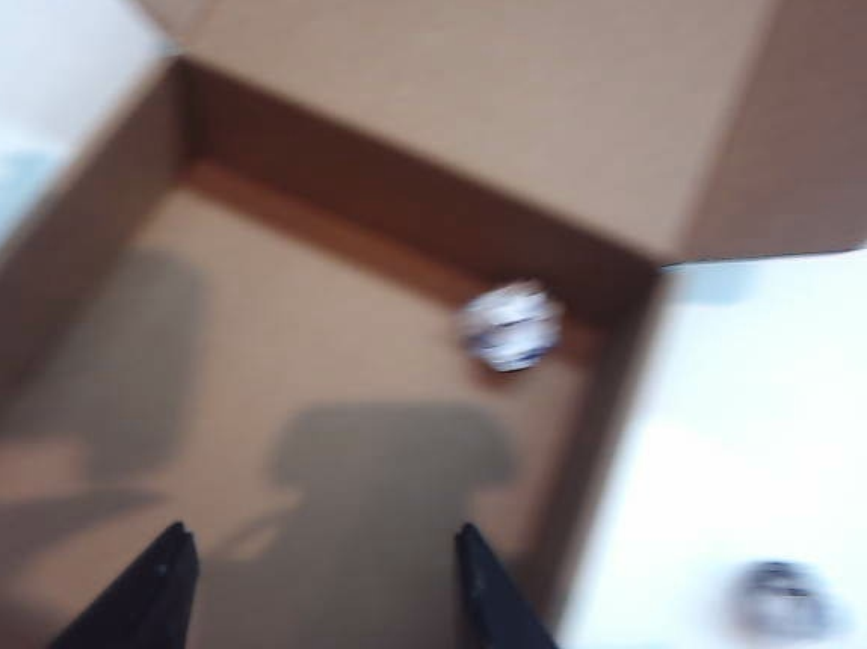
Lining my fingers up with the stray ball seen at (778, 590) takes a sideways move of 14.2 cm right.
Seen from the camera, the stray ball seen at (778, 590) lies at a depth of 24.1 cm.
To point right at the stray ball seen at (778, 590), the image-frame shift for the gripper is down.
